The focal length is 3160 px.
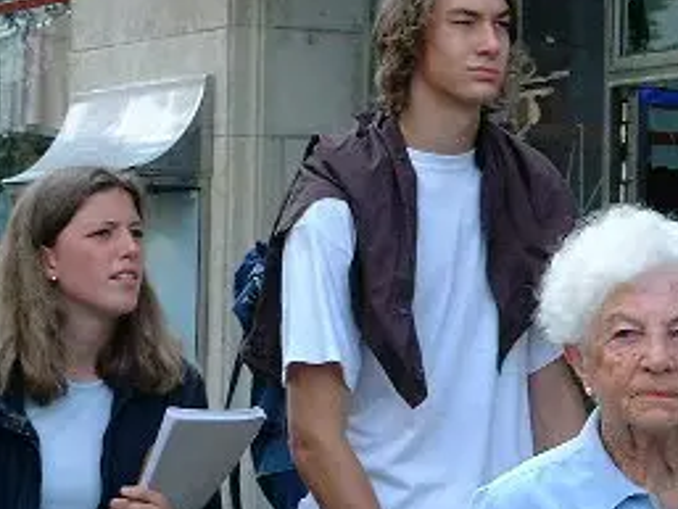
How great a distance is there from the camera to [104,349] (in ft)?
19.9

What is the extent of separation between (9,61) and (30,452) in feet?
30.5

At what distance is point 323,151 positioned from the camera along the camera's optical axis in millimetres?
5539

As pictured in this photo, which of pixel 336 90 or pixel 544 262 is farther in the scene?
pixel 336 90

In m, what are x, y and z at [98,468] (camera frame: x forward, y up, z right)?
(5.89, -0.40, -0.45)

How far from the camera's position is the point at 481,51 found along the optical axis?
5.54 m

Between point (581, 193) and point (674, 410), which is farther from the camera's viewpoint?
point (581, 193)

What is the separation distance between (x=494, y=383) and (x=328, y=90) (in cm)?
712

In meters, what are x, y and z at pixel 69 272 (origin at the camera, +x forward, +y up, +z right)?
(6.04, -0.04, -0.51)

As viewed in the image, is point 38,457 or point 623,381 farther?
point 38,457

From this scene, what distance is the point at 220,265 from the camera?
12.3m

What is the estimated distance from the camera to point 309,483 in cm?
533

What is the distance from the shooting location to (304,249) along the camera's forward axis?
17.8 ft

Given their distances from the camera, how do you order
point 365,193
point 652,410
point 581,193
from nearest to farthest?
point 652,410 → point 365,193 → point 581,193

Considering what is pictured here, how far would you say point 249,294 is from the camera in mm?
5723

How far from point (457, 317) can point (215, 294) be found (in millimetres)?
6909

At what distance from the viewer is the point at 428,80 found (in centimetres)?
554

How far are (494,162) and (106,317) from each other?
35.5 inches

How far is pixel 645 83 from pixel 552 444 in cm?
654

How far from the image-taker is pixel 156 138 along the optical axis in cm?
1243

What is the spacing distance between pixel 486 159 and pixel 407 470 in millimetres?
578

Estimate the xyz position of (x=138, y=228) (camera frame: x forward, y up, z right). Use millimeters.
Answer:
(6182, 51, -391)

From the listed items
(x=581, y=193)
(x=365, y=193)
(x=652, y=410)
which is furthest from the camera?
(x=581, y=193)
